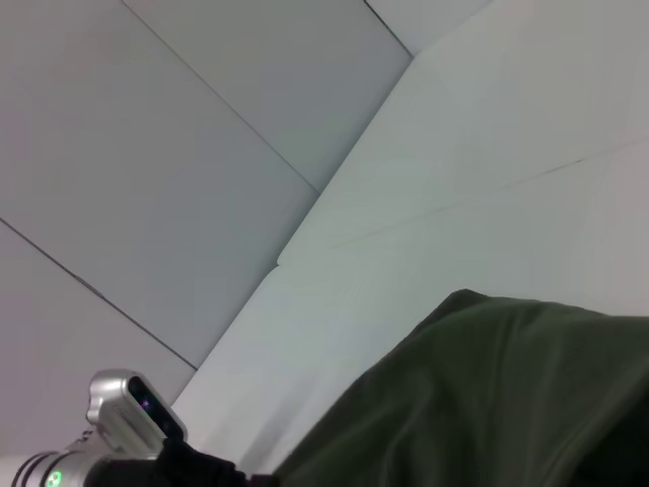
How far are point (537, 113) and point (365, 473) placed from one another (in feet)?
1.414

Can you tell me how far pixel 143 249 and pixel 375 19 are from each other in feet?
2.238

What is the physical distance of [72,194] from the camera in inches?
35.12

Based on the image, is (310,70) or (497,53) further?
(310,70)

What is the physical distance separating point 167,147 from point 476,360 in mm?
707

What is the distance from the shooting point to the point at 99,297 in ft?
2.923

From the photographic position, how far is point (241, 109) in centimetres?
106.8

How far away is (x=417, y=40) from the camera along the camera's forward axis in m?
1.263

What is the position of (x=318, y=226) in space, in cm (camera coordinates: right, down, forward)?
(-1.8, -3.1, 98.8)

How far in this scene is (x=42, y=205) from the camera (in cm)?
86.8

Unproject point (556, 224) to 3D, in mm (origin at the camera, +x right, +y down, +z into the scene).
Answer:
(182, -17, 498)

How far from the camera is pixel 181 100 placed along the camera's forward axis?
3.310 ft

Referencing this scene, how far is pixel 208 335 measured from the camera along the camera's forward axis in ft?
3.175

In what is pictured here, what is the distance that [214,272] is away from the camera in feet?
3.252

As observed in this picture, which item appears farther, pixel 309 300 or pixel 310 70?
pixel 310 70

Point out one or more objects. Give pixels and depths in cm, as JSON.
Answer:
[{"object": "shirt", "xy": [487, 407], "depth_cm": 38.2}]

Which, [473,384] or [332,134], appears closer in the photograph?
[473,384]

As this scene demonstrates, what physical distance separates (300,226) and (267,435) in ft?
1.652
